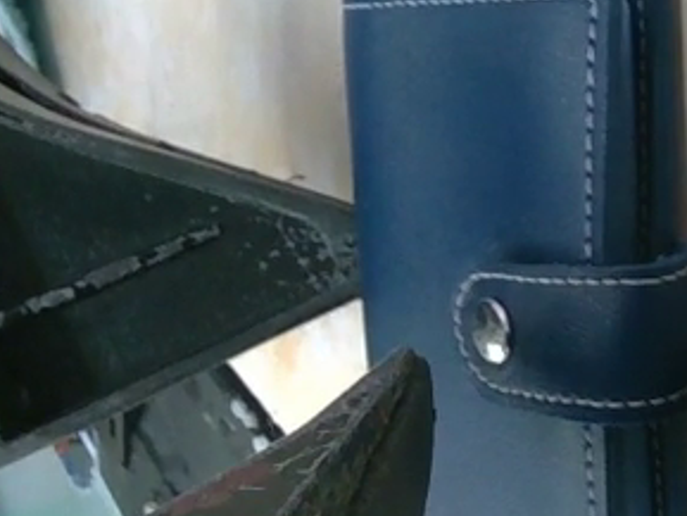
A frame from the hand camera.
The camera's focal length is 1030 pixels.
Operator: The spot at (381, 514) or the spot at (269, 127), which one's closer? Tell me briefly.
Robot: The spot at (381, 514) sits closer.
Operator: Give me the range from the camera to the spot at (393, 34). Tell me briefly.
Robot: Looks like 16.9 cm.
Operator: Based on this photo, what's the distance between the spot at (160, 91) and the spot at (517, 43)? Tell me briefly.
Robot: I'd say 21.9 cm.
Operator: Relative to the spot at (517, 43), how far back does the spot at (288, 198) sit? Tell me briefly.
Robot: About 5.7 cm.
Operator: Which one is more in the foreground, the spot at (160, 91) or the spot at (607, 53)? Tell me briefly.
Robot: The spot at (607, 53) sits closer.
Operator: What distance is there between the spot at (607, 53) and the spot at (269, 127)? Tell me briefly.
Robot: Approximately 15.6 cm.
